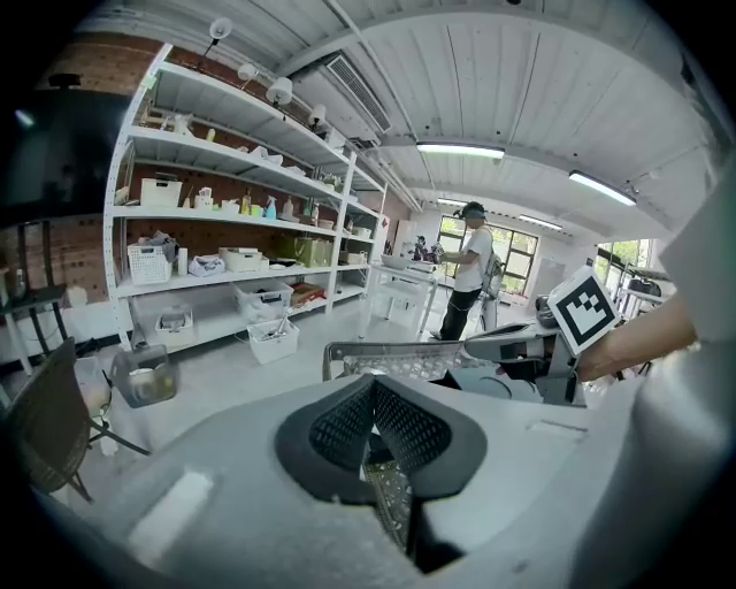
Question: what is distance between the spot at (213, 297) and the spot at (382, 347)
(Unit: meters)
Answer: 1.8 m

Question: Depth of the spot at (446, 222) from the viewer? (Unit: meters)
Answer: 5.4 m

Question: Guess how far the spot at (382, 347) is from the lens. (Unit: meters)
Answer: 0.5 m

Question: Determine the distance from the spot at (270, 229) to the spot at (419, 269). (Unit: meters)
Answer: 1.8 m

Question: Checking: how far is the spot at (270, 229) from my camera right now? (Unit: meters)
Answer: 1.8 m

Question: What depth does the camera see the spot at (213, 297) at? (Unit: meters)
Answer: 1.4 m

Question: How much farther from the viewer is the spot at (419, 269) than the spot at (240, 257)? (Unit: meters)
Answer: 0.7 m

